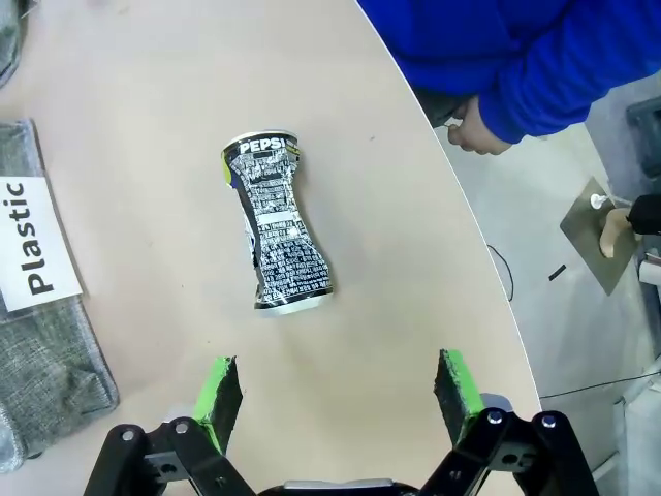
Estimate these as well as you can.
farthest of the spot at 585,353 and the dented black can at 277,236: the spot at 585,353
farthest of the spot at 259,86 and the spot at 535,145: the spot at 535,145
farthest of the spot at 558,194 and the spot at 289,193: the spot at 558,194
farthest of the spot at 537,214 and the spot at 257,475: the spot at 537,214
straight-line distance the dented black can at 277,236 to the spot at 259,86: 13 centimetres
